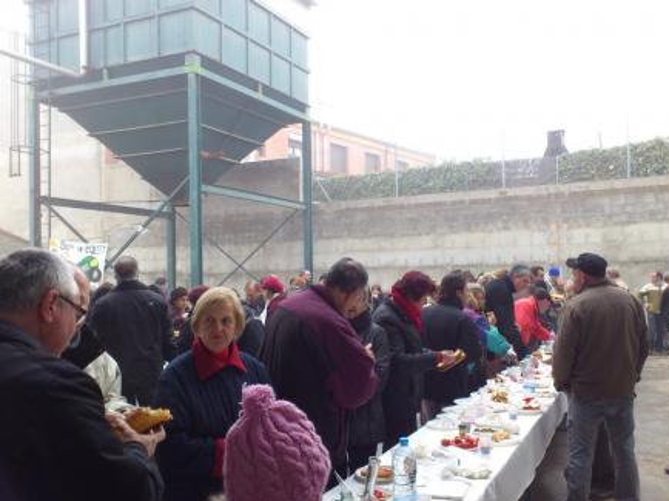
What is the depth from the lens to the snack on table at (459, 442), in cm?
381.8
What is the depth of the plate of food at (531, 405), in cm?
492.6
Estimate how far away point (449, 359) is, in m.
4.689
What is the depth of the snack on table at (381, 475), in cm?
316.6
